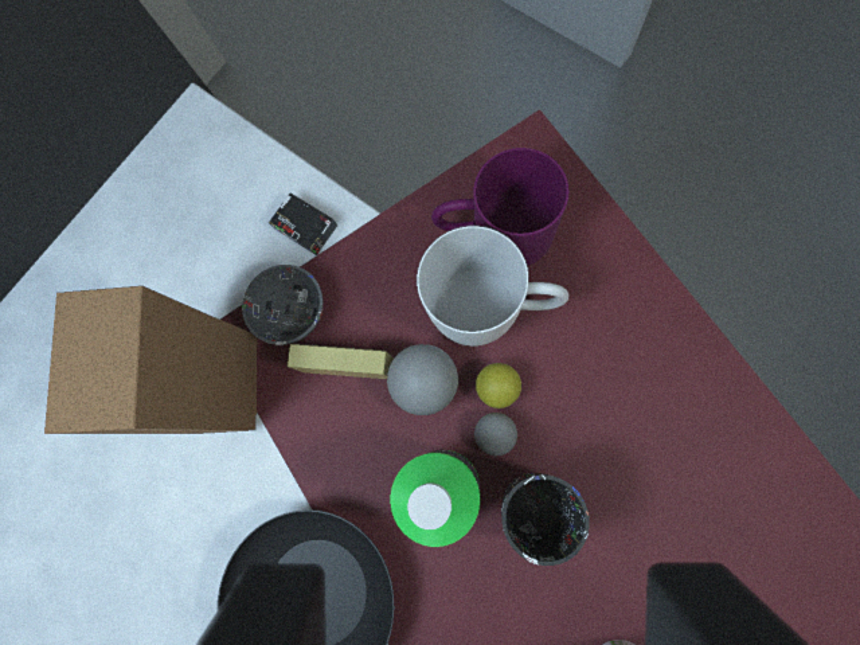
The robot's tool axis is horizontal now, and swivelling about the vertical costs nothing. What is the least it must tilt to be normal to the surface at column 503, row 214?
About 90 degrees
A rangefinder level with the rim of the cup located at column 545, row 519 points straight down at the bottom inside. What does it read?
About 9.1 cm
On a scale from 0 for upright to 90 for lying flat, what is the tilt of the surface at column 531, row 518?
About 90 degrees
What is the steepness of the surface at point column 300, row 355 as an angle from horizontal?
About 0 degrees
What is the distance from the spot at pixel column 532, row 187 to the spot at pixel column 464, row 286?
About 12.1 cm
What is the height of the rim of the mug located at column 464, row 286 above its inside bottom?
About 10.3 cm
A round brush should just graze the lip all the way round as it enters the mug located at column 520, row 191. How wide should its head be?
About 7.9 cm
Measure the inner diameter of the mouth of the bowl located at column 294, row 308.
About 7.6 cm
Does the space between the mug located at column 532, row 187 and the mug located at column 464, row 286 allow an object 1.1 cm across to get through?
Nope
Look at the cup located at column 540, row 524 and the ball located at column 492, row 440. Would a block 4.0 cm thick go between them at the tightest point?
Nope
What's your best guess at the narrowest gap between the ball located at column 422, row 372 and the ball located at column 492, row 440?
About 3.2 cm
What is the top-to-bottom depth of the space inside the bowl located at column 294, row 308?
About 3.1 cm
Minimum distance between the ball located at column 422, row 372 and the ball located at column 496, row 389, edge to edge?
About 1.8 cm
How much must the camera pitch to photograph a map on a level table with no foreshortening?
About 13 degrees
